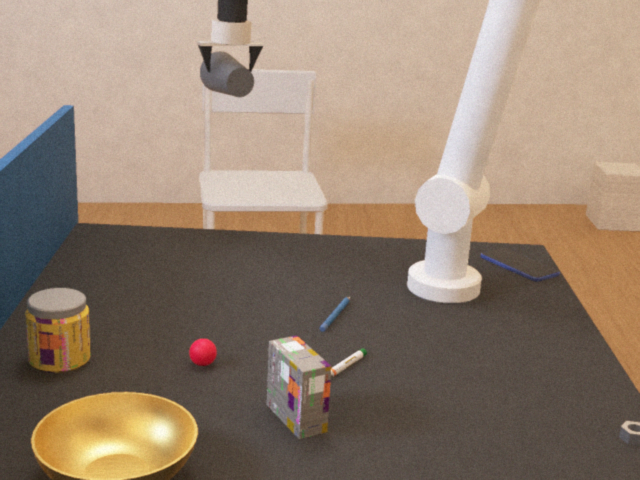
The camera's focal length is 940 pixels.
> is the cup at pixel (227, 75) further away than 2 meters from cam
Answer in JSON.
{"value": false}
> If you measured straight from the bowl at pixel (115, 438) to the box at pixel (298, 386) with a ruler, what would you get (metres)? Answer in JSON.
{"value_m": 0.24}
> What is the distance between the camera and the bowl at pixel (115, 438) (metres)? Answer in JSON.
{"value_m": 1.18}
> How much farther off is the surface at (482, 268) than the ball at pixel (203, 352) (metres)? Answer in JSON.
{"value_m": 0.45}
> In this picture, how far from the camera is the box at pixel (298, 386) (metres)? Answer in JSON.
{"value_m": 1.20}
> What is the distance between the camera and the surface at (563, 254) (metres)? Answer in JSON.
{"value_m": 4.26}
